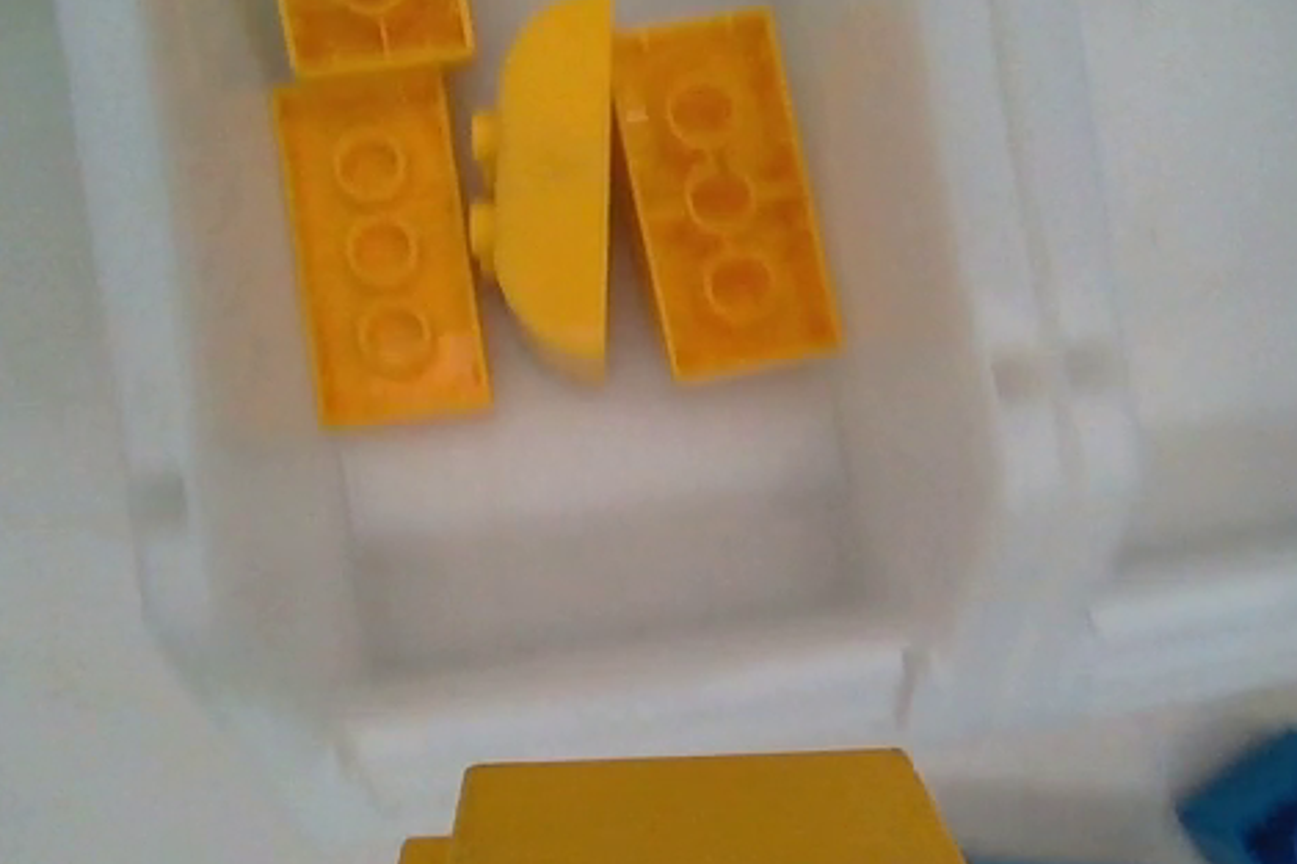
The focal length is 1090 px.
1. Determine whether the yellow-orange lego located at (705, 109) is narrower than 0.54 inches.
no
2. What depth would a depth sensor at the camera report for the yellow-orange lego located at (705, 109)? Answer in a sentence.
The camera is 7.7 inches from the yellow-orange lego located at (705, 109).
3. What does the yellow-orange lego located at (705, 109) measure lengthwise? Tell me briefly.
close to 2.5 inches
